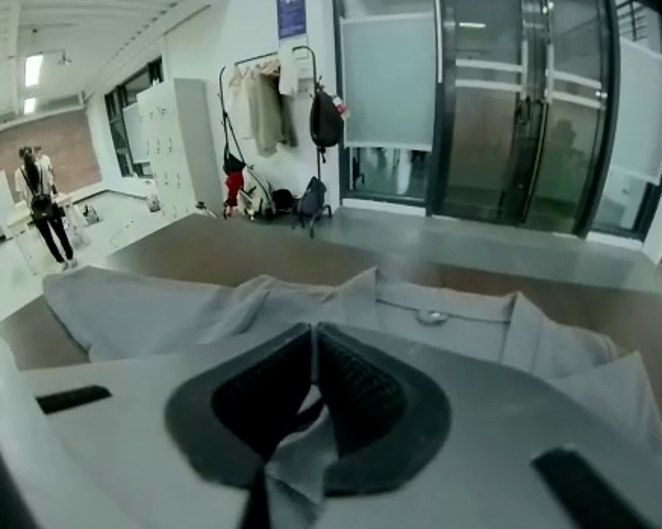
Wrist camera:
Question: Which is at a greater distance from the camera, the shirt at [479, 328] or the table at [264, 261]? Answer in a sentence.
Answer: Measured from the camera, the farther of the shirt at [479, 328] and the table at [264, 261] is the table.

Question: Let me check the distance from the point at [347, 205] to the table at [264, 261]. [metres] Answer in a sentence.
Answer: The straight-line distance between the point at [347, 205] and the table at [264, 261] is 2.15 m.

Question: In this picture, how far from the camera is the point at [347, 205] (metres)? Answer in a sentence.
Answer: The scene depth at the point at [347, 205] is 2.39 m.

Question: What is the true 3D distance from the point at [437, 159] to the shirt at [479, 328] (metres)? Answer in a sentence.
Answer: The 3D distance between the point at [437, 159] and the shirt at [479, 328] comes to 1.98 m.

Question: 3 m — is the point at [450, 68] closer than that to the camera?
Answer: yes

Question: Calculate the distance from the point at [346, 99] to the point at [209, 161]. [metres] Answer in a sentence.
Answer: In the real scene, the point at [346, 99] and the point at [209, 161] are separated by 1.74 m, point to point.

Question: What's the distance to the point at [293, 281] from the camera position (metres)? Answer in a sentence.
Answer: The camera is separated from the point at [293, 281] by 0.32 m.

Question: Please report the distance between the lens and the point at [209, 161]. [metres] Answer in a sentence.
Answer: The point at [209, 161] has a depth from the camera of 2.31 m.

